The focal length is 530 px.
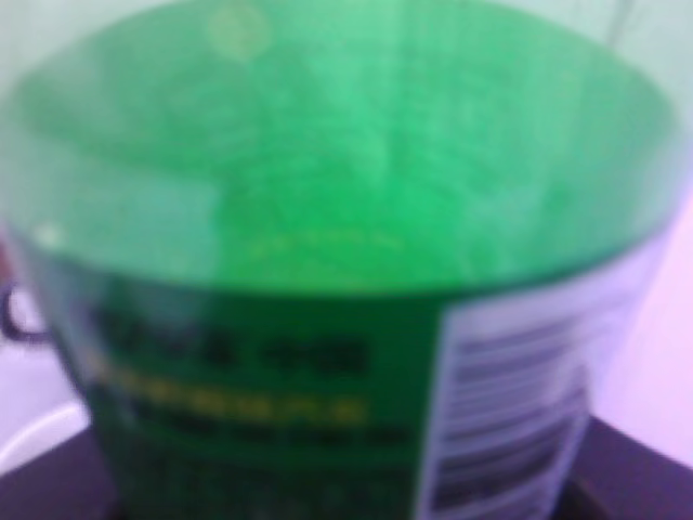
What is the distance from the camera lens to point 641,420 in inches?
11.45
